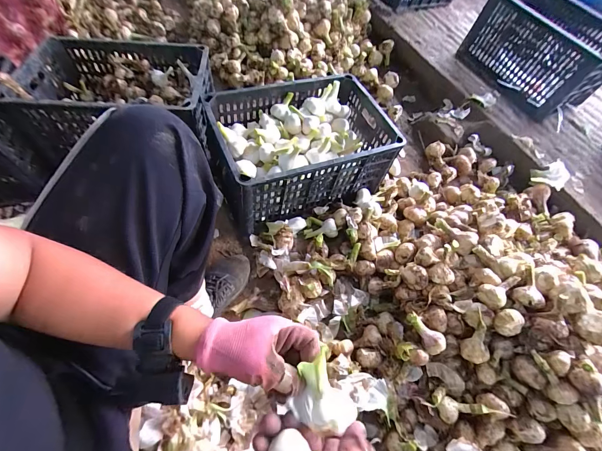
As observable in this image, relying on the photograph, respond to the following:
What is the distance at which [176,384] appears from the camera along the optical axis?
29.4cm

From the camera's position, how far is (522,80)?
1.019 meters

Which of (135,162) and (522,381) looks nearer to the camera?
(135,162)

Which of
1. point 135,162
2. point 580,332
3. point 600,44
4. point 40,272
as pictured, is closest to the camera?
point 40,272

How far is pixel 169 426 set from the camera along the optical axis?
1.751 feet

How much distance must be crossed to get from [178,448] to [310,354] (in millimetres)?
387

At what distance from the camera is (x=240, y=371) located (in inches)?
11.50

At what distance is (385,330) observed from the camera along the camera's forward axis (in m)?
0.681

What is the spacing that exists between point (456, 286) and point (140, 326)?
62.6 cm

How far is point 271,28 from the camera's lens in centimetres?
100.4

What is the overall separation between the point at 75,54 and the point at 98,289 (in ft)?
2.716

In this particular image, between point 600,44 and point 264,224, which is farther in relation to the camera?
point 600,44

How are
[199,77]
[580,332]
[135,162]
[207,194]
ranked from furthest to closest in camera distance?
[199,77] > [580,332] > [207,194] > [135,162]

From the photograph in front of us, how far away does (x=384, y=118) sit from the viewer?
795mm

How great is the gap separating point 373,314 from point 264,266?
294 mm

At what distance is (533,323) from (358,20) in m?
1.179

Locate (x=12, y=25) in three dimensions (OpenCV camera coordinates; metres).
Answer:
(-0.811, -0.562, 0.816)

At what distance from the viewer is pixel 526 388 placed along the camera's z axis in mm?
568

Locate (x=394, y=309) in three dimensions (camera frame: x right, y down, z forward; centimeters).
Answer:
(22.2, 19.9, 70.2)

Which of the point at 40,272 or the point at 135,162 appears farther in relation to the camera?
the point at 135,162

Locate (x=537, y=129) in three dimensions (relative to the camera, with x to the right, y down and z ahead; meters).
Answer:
(0.792, -0.323, 1.000)

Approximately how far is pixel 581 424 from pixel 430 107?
962 millimetres

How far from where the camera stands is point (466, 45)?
1.094m
